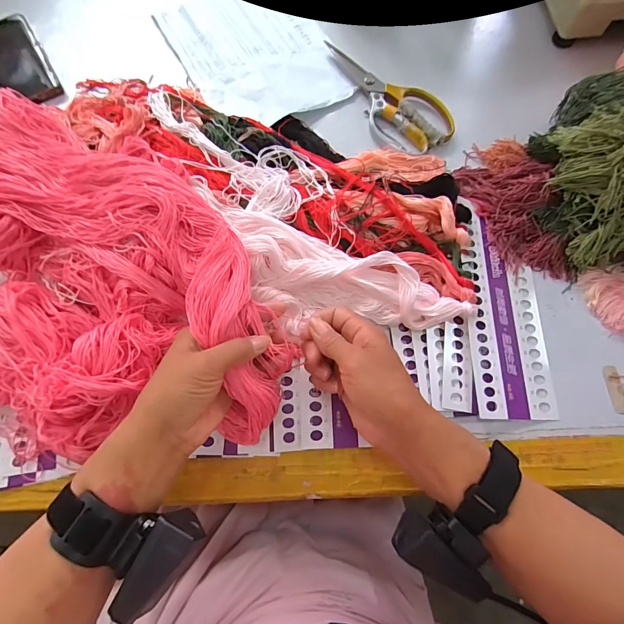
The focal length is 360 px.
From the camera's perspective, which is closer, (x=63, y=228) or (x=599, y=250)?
(x=63, y=228)

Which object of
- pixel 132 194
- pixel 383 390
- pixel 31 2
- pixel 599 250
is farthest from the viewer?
pixel 31 2

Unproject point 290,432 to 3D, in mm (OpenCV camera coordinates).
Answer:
(-21, 117, 347)

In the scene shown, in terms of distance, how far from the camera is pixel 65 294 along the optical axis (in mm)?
337

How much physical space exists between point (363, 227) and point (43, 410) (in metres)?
0.334

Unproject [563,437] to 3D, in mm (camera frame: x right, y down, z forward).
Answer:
(243, 122, 345)

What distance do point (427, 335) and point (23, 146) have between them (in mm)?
452

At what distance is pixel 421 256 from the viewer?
0.375 meters

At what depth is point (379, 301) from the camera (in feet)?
1.194

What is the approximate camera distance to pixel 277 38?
1.654 ft

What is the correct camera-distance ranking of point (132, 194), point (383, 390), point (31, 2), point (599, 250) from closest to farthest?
point (383, 390), point (132, 194), point (599, 250), point (31, 2)

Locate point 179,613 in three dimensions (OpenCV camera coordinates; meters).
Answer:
(-0.121, 0.276, 0.325)

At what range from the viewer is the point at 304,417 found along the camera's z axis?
0.348 metres

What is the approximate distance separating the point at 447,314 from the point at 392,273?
0.223 ft

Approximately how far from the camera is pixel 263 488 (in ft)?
1.095

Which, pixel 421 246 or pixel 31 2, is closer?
pixel 421 246

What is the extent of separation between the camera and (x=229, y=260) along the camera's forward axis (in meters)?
0.312

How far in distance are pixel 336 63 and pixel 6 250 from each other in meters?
0.455

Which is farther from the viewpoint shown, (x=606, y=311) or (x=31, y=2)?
(x=31, y=2)

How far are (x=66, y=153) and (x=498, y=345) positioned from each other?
0.486 m

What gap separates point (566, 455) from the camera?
33.8 centimetres

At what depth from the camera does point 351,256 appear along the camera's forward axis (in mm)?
379

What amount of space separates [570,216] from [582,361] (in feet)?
0.497
